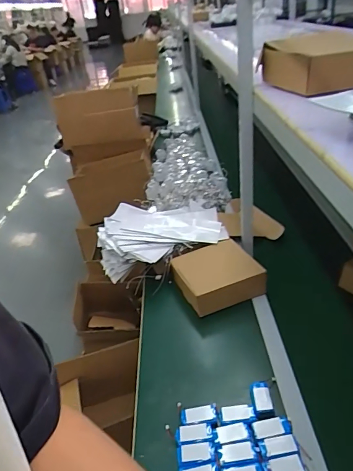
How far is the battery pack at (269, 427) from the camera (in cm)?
70.5
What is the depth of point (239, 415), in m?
0.74
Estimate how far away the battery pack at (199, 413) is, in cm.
75.2
